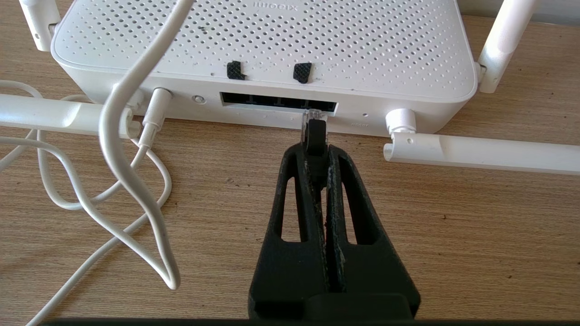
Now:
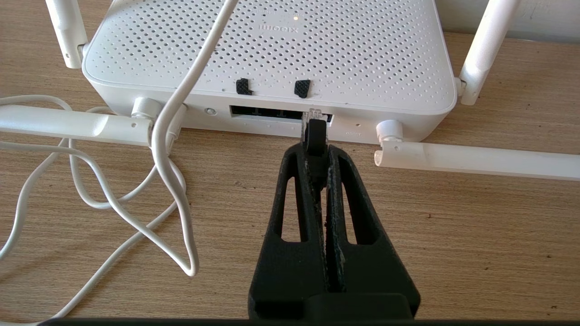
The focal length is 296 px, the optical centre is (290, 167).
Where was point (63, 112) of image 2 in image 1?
[31, 99]
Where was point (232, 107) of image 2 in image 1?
[223, 95]
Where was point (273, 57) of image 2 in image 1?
[269, 37]
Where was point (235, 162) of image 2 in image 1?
[227, 157]
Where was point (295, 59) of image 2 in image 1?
[294, 39]
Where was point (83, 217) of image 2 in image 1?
[54, 219]
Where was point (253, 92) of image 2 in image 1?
[246, 77]
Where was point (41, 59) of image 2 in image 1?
[12, 42]
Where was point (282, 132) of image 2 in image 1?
[280, 123]
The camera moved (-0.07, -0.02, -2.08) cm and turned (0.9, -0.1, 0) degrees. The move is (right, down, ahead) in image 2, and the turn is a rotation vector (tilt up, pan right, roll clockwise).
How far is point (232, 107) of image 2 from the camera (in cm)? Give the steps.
Same point in image 1: (223, 95)
Lens distortion: small
Without the rotation = (223, 95) rotated by (-0.9, 0.1, 0) degrees = (224, 100)
Parallax in x = 224 - 232 = -8 px, too small to triangulate
Depth: about 18.7 cm
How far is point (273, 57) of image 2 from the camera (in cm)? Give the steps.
Same point in image 1: (269, 37)
Lens distortion: small
Without the rotation = (269, 37) rotated by (-0.9, 0.1, 0) degrees = (270, 43)
Parallax in y = 43 - 57 = -14 px
Pixels from centre = 43 - 167 = -124 px
Depth = (focal length * move down - pixels from centre * move ahead) / parallax = (296 * (-0.02) - (-124) * (-2.08)) / (-14) = (-5.92 - 257.92) / (-14) = -263.84 / (-14) = 18.8 cm
